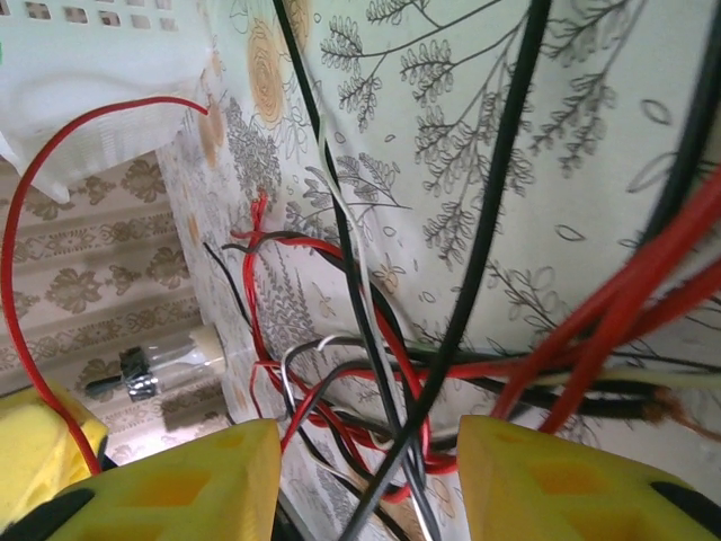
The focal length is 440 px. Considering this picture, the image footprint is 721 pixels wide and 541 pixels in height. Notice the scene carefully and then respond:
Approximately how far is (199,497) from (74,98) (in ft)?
0.684

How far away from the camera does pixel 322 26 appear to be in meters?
0.135

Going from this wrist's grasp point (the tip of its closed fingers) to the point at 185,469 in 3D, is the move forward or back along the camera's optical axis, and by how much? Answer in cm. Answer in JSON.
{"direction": "back", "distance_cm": 2.2}

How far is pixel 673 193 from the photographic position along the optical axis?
0.060 m

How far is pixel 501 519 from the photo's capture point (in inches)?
2.53

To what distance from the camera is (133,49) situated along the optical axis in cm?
20.9

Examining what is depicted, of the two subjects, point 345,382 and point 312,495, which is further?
point 312,495

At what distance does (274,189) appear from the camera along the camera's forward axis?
0.705ft

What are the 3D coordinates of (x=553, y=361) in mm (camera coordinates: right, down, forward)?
(36, 17, 83)

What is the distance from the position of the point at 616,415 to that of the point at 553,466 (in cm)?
1.6

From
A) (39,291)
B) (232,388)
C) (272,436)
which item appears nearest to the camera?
(272,436)

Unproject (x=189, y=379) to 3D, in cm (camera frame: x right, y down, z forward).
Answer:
(-20.9, 13.1, 52.6)

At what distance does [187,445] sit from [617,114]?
0.294ft

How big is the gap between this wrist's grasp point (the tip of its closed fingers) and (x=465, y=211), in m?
0.055

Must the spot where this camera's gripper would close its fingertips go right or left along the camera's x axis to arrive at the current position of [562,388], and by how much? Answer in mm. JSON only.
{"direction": "right", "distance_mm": 38}

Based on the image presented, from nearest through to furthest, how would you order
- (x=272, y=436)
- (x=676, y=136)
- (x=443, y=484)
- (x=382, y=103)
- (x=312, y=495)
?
1. (x=676, y=136)
2. (x=272, y=436)
3. (x=382, y=103)
4. (x=443, y=484)
5. (x=312, y=495)

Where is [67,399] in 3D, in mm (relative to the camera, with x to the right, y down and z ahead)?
(-109, 47, 160)

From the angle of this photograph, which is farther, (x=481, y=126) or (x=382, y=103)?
(x=382, y=103)

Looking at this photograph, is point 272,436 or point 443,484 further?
point 443,484

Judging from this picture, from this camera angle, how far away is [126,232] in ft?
2.222

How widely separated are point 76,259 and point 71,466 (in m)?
0.588

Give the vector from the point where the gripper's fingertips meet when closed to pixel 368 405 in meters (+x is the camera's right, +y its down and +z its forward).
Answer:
(0.001, 0.020, 0.088)

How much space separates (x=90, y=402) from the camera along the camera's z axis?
65.1cm

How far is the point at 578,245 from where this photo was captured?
3.07 inches

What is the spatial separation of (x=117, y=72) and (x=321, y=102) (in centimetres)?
12.7

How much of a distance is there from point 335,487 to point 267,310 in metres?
0.116

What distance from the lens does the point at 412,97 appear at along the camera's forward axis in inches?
4.21
